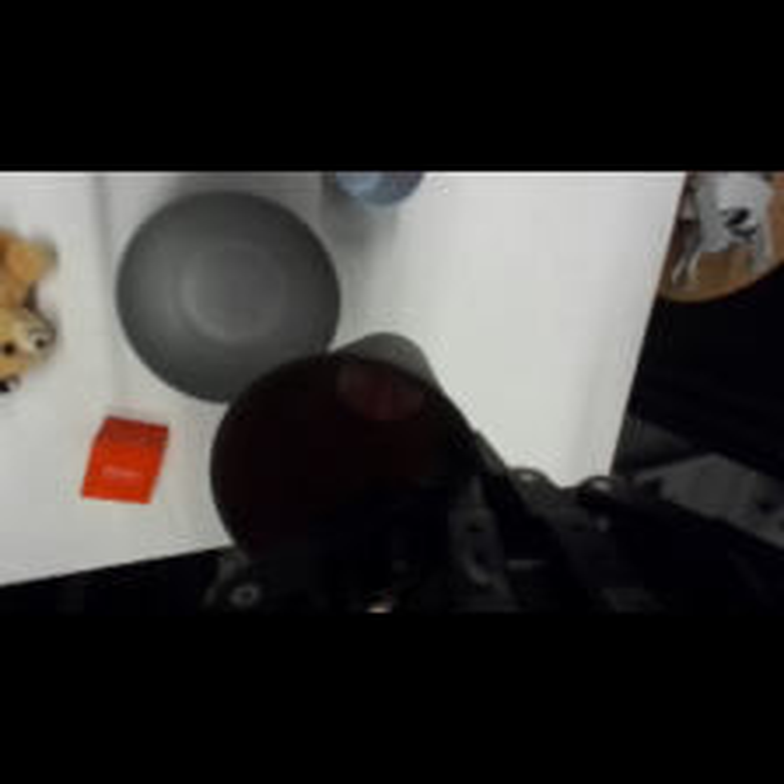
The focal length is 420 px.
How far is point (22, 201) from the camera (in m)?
0.330
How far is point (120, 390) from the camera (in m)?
0.397
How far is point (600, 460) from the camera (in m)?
0.657
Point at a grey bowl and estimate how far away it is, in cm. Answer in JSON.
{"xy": [215, 292], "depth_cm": 39.2}
